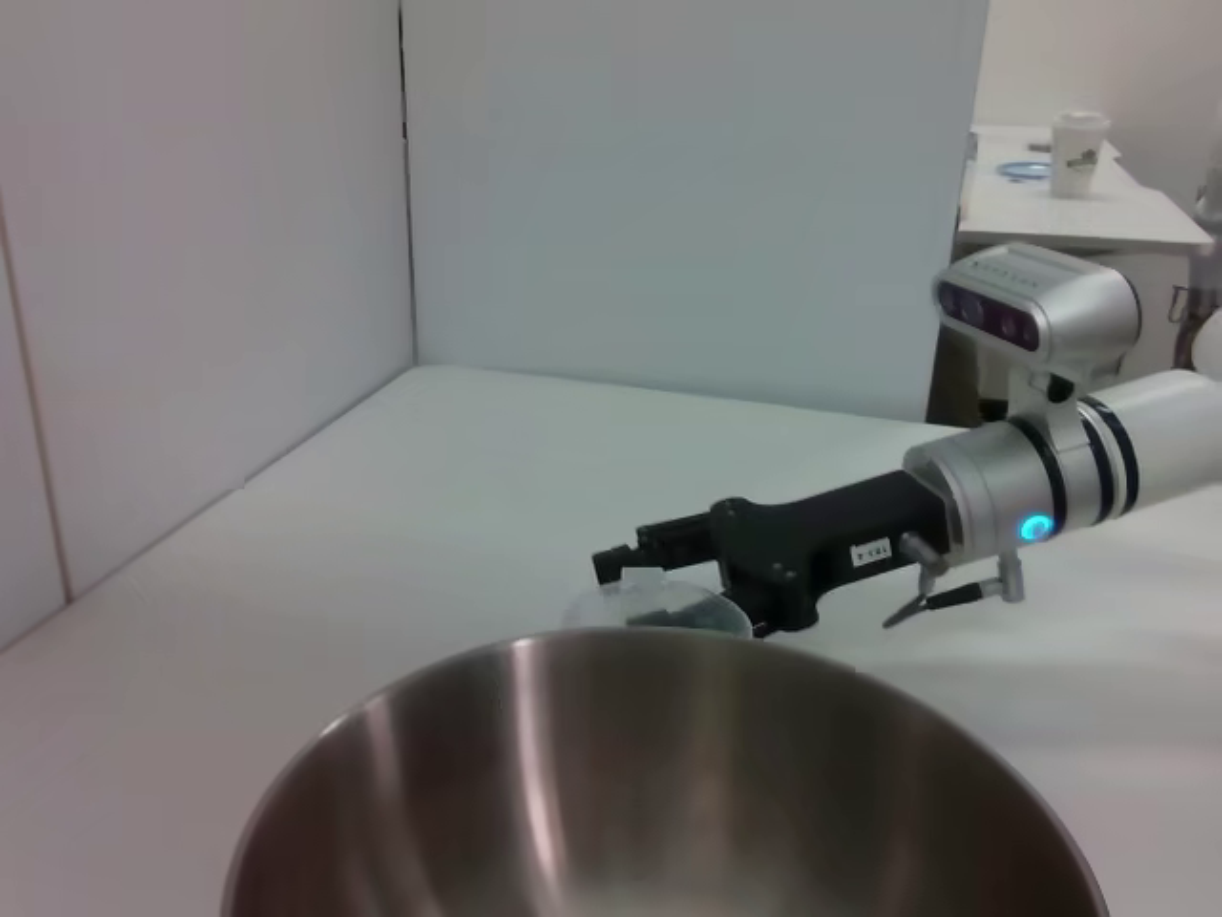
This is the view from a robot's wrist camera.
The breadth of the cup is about 7 centimeters.
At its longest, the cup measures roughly 13 centimeters.
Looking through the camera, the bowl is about 41 centimeters away.
